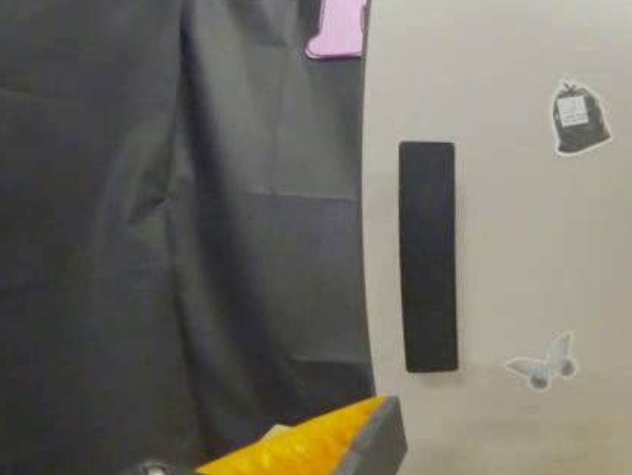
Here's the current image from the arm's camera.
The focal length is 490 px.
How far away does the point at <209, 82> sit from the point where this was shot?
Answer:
1.167 m
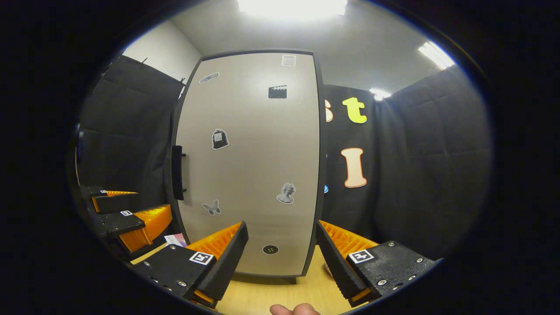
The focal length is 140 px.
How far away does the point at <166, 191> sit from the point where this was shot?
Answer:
0.717 m
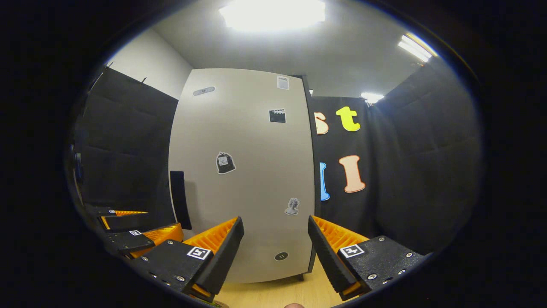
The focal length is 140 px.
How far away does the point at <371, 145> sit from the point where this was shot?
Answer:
0.918 m
